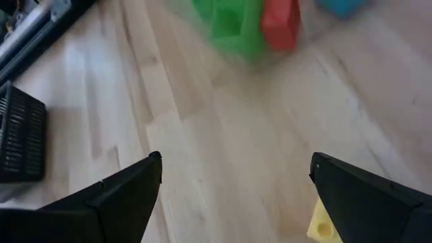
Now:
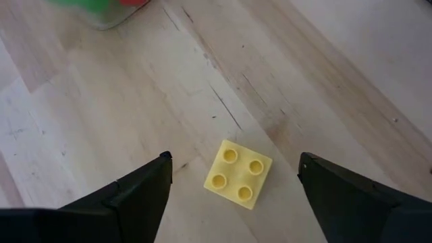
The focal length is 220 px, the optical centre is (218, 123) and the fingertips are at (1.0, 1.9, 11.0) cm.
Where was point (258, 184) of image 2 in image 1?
out of view
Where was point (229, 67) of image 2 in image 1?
[392, 126]
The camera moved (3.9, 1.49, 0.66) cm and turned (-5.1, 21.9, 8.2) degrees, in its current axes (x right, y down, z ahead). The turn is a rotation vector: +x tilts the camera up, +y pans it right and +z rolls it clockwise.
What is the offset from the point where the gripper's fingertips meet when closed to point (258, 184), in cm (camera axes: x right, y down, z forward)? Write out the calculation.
Match in image 1: out of view, so can't triangulate
Estimated depth: about 13.4 cm
Right of the camera = (x - centre x) * depth / focal length = (258 - 218) * 13.4 / 220 = 2.4 cm
Down from the camera = (y - centre y) * depth / focal length = (184 - 123) * 13.4 / 220 = 3.7 cm
From the fingertips = (right, down, depth) - fingertips = (2.4, 3.7, 13.4) - (1.0, 1.9, 11.0) = (1.4, 1.8, 2.4) cm
Would the fingertips close on that exact spot? no
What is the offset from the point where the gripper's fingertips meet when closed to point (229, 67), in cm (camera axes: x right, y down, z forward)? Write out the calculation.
Match in image 1: (392, 126)
Lens distortion: small
Corrected for the turn = (392, 126) rotated by (5.1, -21.9, -8.2) degrees = (281, 92)
Disparity in x = 281 - 229 = 52 px
Pixels from centre = 281 - 218 = 63 px
Depth = (focal length * move right - pixels from centre * move ahead) / disparity = (220 * 3.9 - 63 * 0.66) / 52 = (858 - 41.58) / 52 = 816.42 / 52 = 15.7 cm
Right of the camera = (x - centre x) * depth / focal length = (229 - 218) * 15.7 / 220 = 0.8 cm
Down from the camera = (y - centre y) * depth / focal length = (67 - 123) * 15.7 / 220 = -4.0 cm
From the fingertips = (right, down, depth) - fingertips = (0.8, -4.0, 15.7) - (1.0, 1.9, 11.0) = (-0.2, -5.9, 4.7) cm
Would the fingertips close on that exact spot? no
